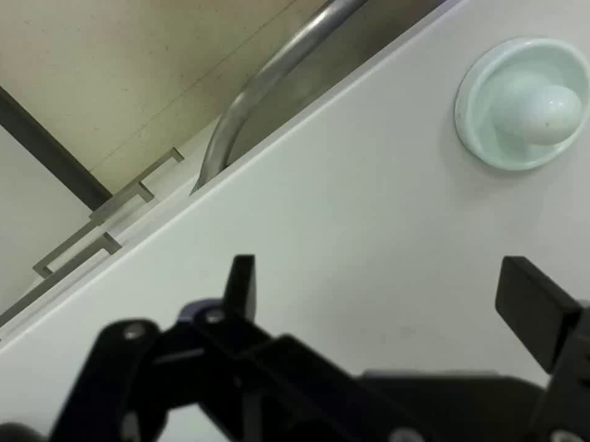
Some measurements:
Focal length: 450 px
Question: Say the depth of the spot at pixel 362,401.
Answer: roughly 77 millimeters

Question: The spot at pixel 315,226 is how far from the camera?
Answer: roughly 402 millimeters

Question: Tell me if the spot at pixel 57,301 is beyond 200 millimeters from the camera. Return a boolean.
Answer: true

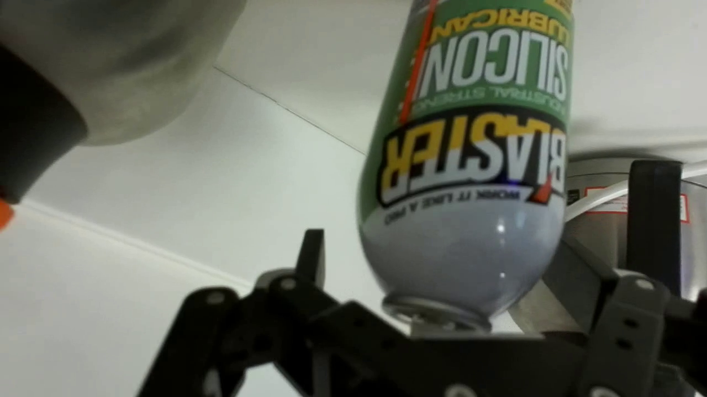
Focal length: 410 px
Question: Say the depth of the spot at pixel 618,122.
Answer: roughly 275 millimeters

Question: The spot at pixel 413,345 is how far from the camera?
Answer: roughly 83 millimeters

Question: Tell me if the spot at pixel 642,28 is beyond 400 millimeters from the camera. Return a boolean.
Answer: false

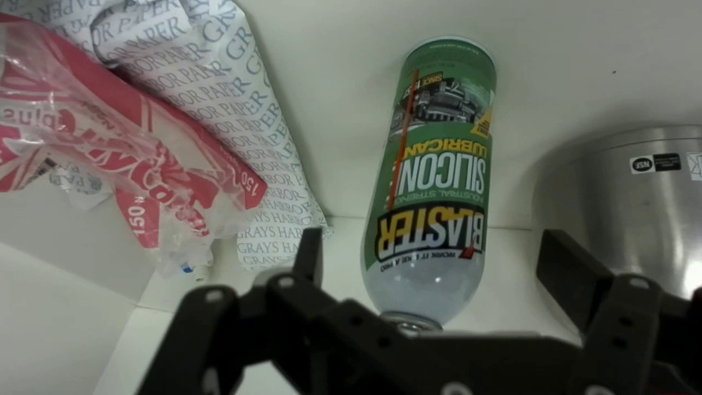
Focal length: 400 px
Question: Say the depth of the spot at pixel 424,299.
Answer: roughly 187 millimeters

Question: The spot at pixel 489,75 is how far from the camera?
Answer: roughly 256 millimeters

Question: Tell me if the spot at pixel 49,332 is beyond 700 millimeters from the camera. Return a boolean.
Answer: false

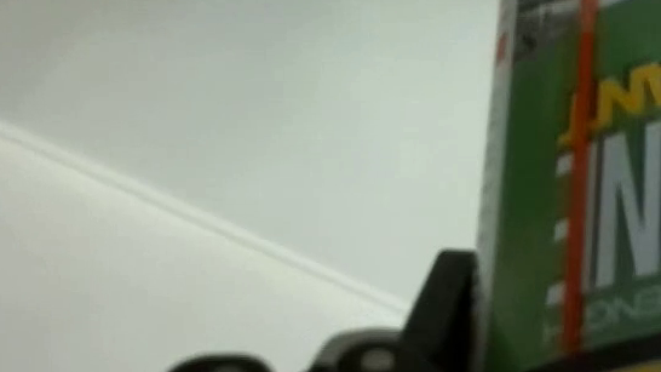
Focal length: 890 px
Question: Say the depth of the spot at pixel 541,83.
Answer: roughly 131 millimeters

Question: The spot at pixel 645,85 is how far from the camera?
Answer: roughly 119 millimeters

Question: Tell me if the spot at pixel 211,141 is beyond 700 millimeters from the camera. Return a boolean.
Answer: false

